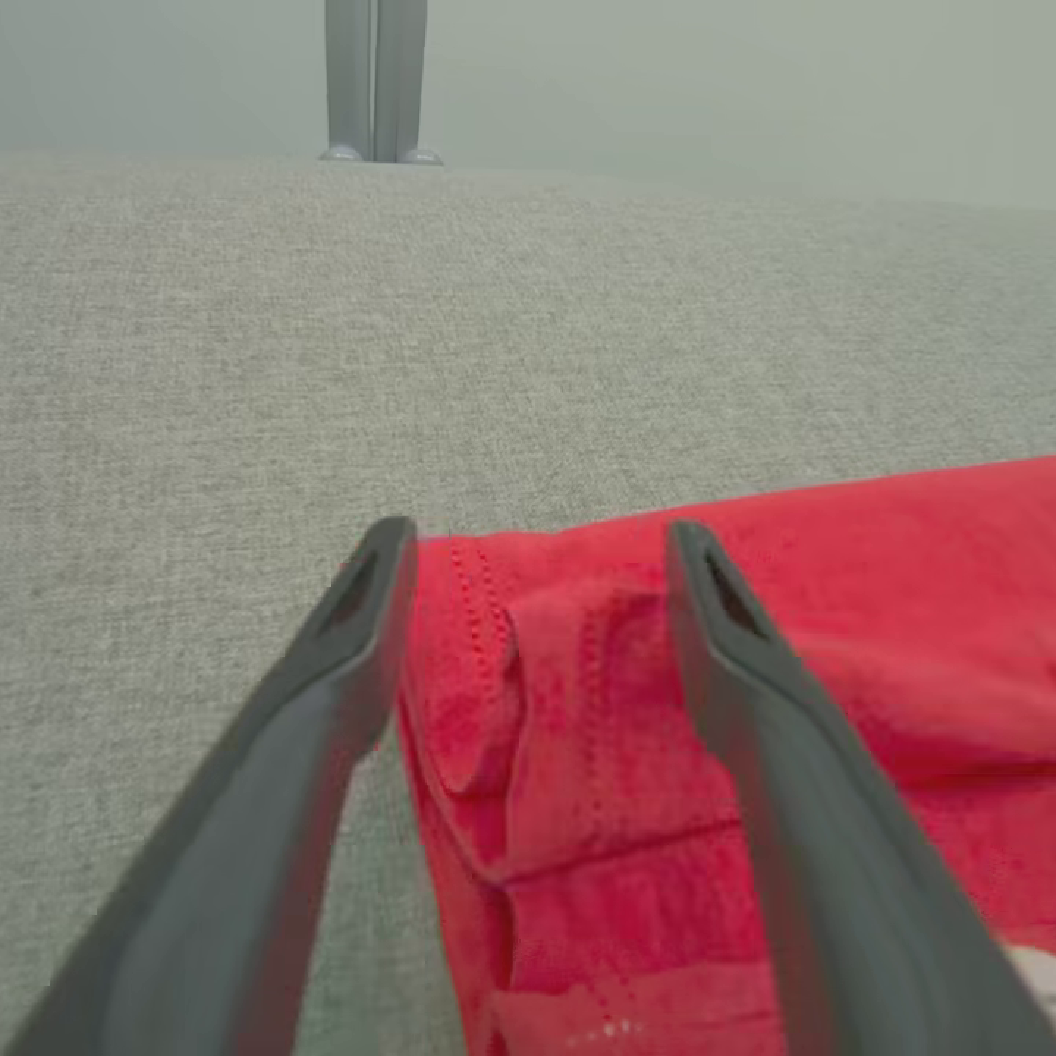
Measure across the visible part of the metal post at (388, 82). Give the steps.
Actual span ≈ 7.4 cm
Opposite edges: (326, 82), (423, 82)
Span in the image = 423 - 326 = 97 px
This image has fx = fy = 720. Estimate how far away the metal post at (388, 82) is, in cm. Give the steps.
Distance = focal length · actual span / span in the image = 720 · 7.4 / 97 = 54.9 cm
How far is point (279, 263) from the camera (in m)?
0.219
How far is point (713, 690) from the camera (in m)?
0.084
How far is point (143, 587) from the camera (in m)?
0.138
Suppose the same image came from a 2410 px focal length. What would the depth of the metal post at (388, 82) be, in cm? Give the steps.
Distance = focal length · actual span / span in the image = 2410 · 7.4 / 97 = 183.9 cm
